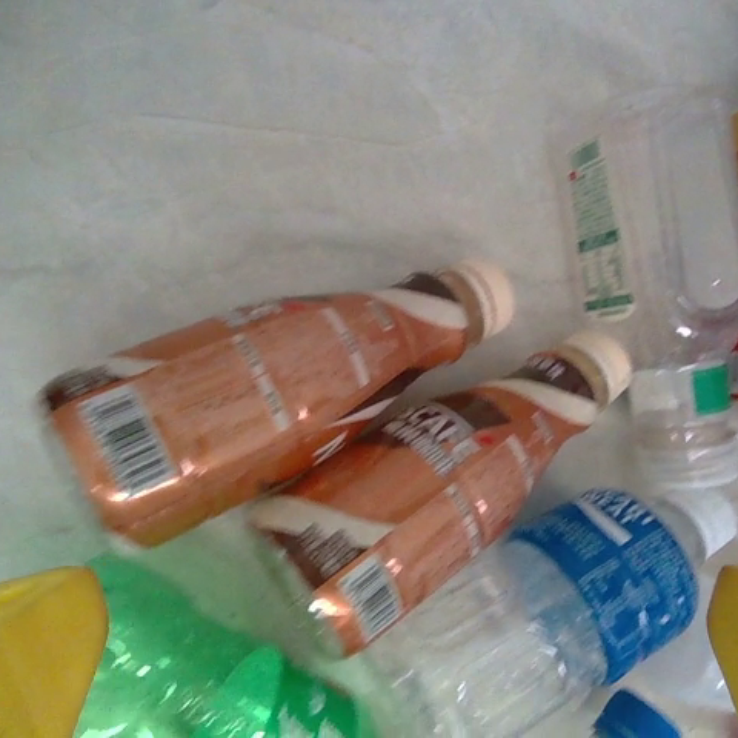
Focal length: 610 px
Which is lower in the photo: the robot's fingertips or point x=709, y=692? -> In the photo, point x=709, y=692 appears lower than the robot's fingertips.
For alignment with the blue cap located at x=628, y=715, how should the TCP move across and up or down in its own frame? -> Go 9.3 cm to the right and 16.3 cm down.
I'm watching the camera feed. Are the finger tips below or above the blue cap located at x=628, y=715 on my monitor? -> In the photo, the finger tips are above the blue cap located at x=628, y=715.
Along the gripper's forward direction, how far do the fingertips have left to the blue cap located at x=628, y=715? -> Something like 9.1 cm.
